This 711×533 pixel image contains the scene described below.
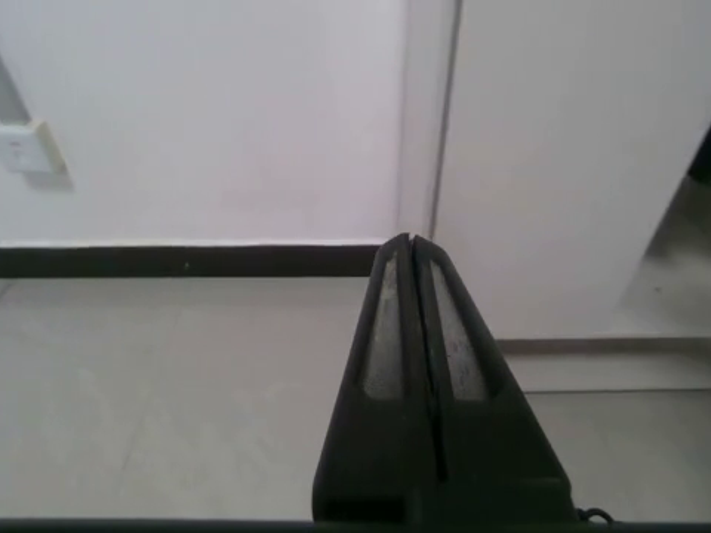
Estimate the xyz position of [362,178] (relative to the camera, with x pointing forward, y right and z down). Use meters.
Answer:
(0.815, 0.010, -0.148)

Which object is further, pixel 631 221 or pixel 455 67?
pixel 631 221

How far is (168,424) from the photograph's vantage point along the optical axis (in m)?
0.73

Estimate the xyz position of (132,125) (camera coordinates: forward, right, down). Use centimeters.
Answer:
(75.4, -34.6, -21.9)

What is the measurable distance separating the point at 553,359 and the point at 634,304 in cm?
15.6

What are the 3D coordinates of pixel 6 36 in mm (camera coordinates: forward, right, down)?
(675, -482, -319)

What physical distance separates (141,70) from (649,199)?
27.37 inches

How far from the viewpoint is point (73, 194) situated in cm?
82.6

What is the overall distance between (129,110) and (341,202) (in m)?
0.36

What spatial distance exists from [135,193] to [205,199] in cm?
11.6

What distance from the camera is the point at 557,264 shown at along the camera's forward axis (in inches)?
22.83

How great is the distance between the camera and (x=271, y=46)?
686mm

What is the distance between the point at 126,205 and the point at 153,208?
0.146ft

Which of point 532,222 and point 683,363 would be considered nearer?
point 532,222

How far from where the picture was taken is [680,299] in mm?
717

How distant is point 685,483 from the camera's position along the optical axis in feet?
2.20

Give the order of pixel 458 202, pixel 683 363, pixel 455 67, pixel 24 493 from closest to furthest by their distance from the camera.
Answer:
pixel 455 67, pixel 458 202, pixel 24 493, pixel 683 363

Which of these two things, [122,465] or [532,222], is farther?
[122,465]

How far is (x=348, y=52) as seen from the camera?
2.265 ft

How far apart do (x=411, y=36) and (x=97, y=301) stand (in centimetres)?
70.7

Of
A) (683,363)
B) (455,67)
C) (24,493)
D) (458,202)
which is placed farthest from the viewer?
(683,363)

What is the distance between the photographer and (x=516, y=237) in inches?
21.73

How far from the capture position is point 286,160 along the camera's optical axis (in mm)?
793
